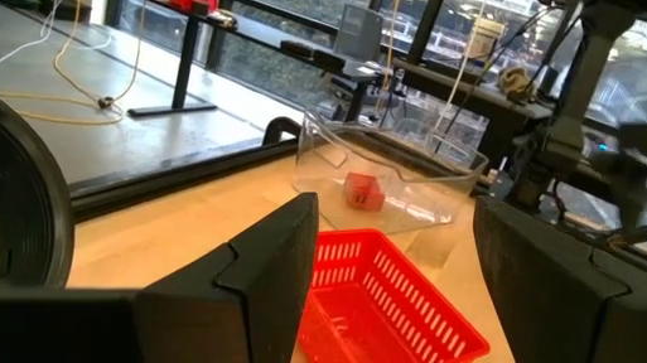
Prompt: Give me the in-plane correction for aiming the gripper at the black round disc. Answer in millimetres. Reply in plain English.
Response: Jog 136 mm to the left and 0 mm up.

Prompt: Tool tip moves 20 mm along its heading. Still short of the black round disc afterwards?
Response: Yep

